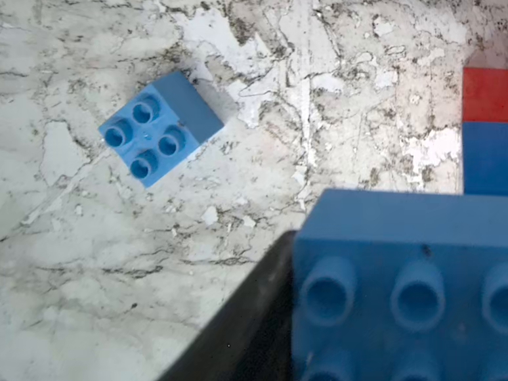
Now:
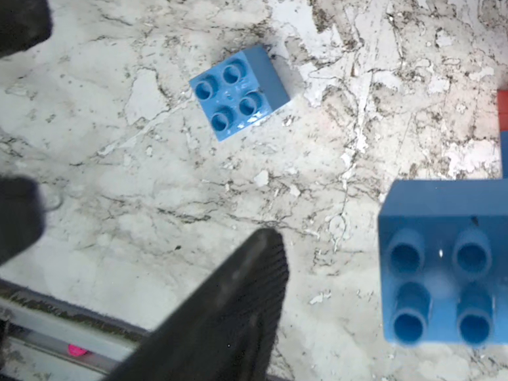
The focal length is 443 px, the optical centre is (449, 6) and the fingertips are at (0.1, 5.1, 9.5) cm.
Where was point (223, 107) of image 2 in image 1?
[143, 150]
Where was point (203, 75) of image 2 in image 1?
[112, 118]
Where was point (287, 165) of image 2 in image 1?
[235, 196]
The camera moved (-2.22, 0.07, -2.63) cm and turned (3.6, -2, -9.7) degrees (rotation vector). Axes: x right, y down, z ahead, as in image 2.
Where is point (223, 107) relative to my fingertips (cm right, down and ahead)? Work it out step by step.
Same point in image 1: (143, 150)
Lens distortion: small
With the camera's turn undone = (143, 150) rotated by (-3.6, 2, 9.7) degrees = (138, 125)
Shift in x = 138 - 223 = -85 px
Pixels from centre = 138 - 449 = -311 px
Depth = (focal length · move right - pixels from centre · move ahead) / shift = (443 · (-2.22) - (-311) · (-2.63)) / (-85) = (-983.46 - 817.93) / (-85) = -1801.39 / (-85) = 21.2 cm
Right of the camera ≈ -10.9 cm
Down from the camera ≈ 4.5 cm
From the fingertips = (right, down, depth) - fingertips = (-10.9, 4.5, 21.2) - (0.1, 5.1, 9.5) = (-11.0, -0.6, 11.7) cm
Would the fingertips close on that exact spot? no
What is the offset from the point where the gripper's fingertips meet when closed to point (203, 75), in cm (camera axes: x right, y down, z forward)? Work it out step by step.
Same point in image 1: (112, 118)
Lens distortion: small
With the camera's turn undone = (112, 118) rotated by (-3.6, 2, 9.7) degrees = (115, 88)
Shift in x = 115 - 203 = -88 px
Pixels from centre = 115 - 449 = -334 px
Depth = (focal length · move right - pixels from centre · move ahead) / shift = (443 · (-2.22) - (-334) · (-2.63)) / (-88) = (-983.46 - 878.42) / (-88) = -1861.88 / (-88) = 21.2 cm
Right of the camera ≈ -11.9 cm
Down from the camera ≈ 3.1 cm
From the fingertips = (right, down, depth) - fingertips = (-11.9, 3.1, 21.2) - (0.1, 5.1, 9.5) = (-12.0, -2.0, 11.7) cm
Would the fingertips close on that exact spot? no
